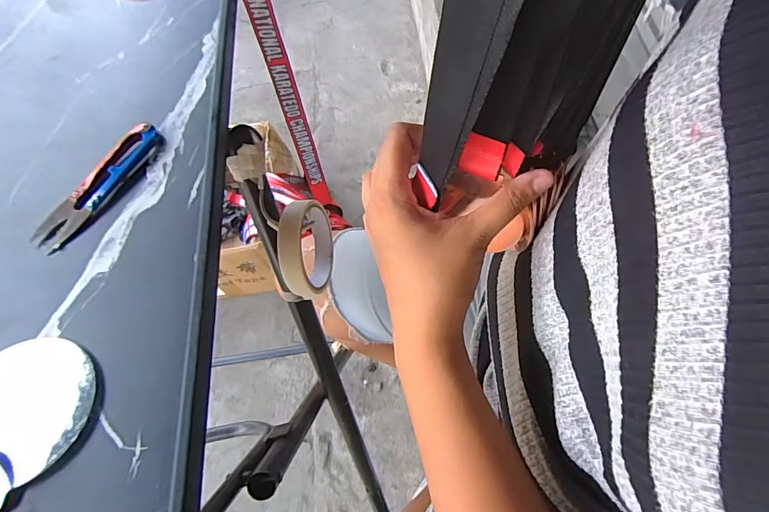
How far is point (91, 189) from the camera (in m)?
0.273
